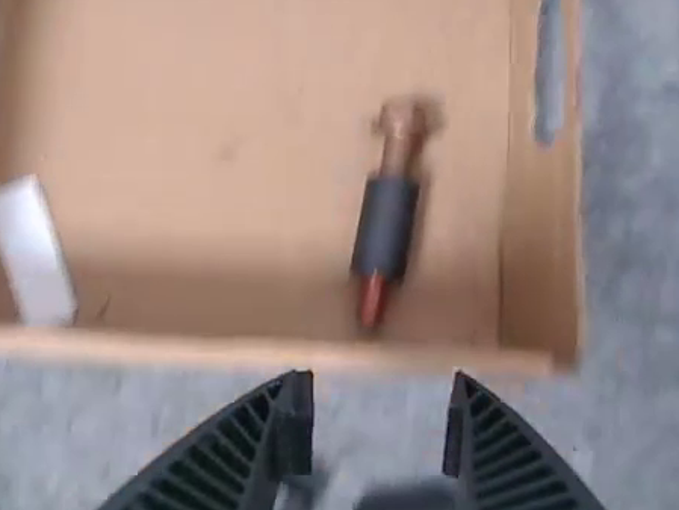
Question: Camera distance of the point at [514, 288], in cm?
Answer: about 21.7cm

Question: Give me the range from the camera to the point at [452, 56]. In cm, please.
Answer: about 24.2cm

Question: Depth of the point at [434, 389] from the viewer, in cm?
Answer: about 22.8cm

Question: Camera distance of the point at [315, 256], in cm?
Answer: about 23.4cm

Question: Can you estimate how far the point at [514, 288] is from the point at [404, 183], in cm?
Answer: about 4.9cm

